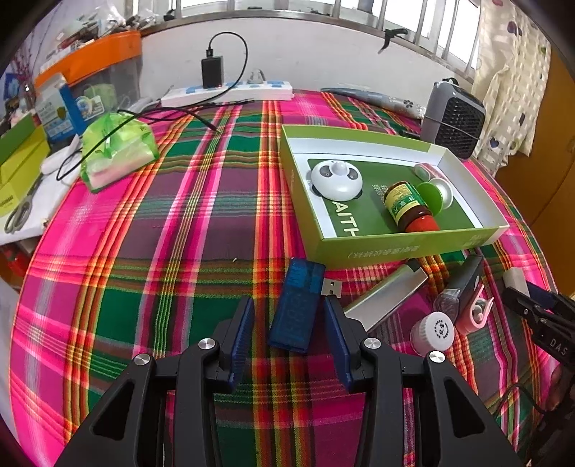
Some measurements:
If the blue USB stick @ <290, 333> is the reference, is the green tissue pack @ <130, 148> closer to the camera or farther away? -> Farther.
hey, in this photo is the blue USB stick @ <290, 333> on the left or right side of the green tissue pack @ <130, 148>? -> Right.
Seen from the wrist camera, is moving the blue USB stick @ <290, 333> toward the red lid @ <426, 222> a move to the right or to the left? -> Right.
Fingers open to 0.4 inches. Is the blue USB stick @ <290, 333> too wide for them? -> Yes.
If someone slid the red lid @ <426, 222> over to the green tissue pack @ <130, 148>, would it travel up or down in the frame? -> Up.
